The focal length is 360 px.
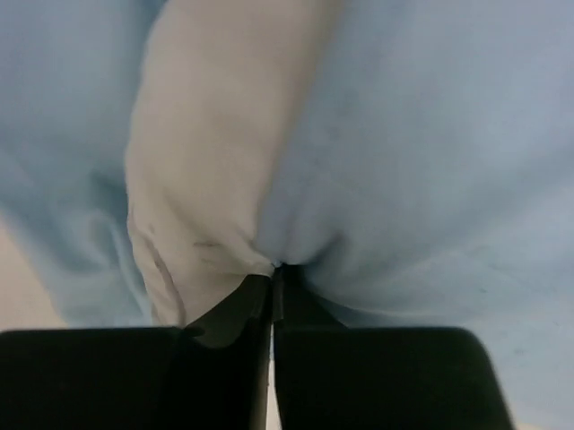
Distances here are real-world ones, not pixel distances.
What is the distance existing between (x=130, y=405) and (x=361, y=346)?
0.069ft

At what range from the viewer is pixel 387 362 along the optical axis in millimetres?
32

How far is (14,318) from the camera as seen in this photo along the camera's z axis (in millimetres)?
201

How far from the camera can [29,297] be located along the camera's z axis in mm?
198

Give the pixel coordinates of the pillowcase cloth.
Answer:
(421, 161)

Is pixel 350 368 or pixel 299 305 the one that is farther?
pixel 299 305

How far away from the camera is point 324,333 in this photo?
1.37 inches

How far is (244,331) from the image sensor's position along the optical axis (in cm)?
7.4

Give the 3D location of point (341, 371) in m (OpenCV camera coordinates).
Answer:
(0.005, 0.014, 0.031)

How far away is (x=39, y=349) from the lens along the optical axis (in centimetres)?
3.3

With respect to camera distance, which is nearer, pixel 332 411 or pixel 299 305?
pixel 332 411

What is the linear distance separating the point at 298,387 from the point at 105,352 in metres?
0.018

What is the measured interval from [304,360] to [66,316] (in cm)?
21.0

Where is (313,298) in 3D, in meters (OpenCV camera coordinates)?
(0.007, 0.022, 0.098)

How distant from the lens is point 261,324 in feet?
0.261

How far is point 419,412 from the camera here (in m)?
0.029

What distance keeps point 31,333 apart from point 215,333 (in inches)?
1.67
